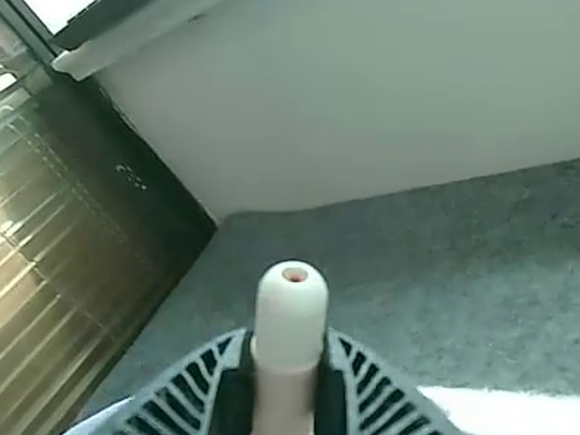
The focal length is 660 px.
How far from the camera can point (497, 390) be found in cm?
39.9

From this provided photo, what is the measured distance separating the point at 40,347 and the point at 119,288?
11.0 cm

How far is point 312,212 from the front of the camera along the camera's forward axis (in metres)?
0.72

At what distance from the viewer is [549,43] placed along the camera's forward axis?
1.523 feet

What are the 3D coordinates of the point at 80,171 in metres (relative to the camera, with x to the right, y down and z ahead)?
(-0.243, -0.054, 0.784)

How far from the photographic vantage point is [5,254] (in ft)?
2.37

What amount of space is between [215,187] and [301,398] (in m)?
0.69

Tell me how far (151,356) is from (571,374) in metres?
0.45

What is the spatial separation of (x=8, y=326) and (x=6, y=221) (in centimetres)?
11.2

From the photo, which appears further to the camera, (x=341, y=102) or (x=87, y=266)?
(x=87, y=266)

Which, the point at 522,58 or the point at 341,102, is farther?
the point at 341,102

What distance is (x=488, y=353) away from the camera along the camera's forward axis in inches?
16.71

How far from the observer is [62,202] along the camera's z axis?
0.77 m

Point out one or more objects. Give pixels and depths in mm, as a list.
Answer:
- pen (288, 312): 117 mm

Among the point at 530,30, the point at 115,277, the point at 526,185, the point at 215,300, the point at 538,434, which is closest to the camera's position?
the point at 538,434

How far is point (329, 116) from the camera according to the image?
0.62 metres

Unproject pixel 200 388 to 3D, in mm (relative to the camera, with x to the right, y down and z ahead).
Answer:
(-15, 29, 114)

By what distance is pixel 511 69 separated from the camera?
0.49 m
